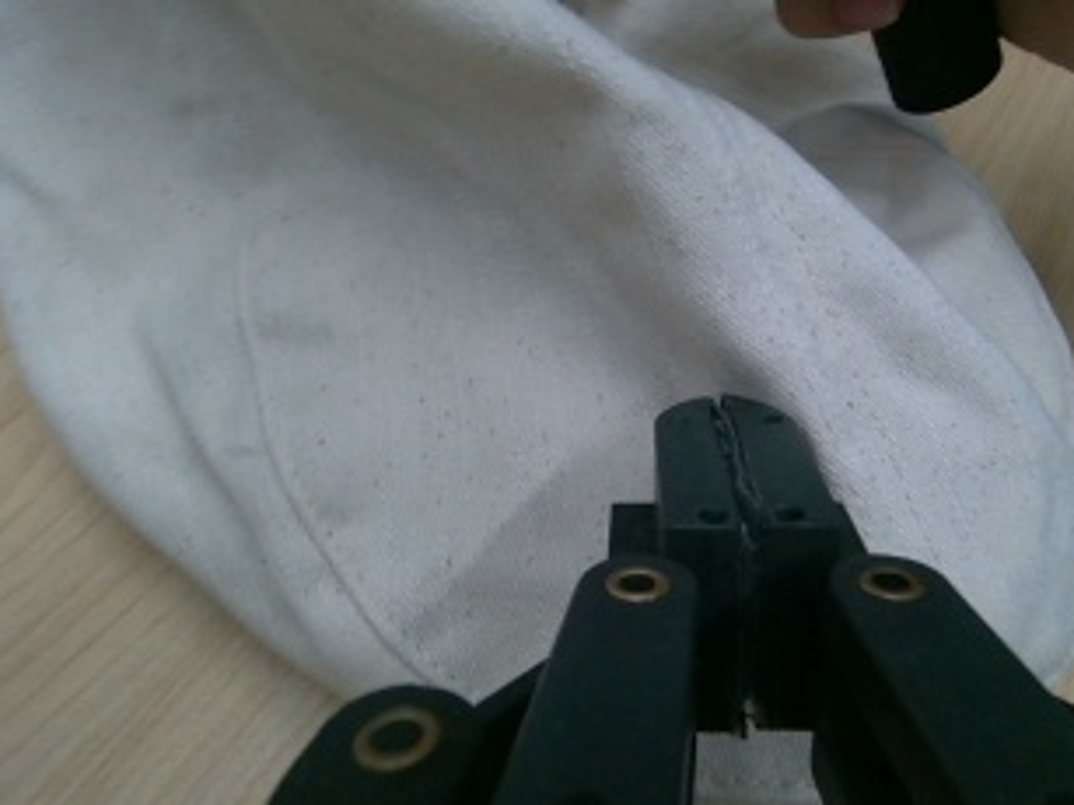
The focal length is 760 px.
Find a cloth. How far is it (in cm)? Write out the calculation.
Position in the image: (397, 236)
Endpoints: (15, 348), (1065, 348)
Apparent size = 1065 - 15 = 1050 px
Real size ~ 21.4 cm
Depth = focal length * real size / apparent size = 760 * 21.4 / 1050 = 15.5 cm
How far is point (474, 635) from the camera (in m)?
0.10
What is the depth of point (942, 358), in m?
0.12
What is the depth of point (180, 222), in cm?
16.2
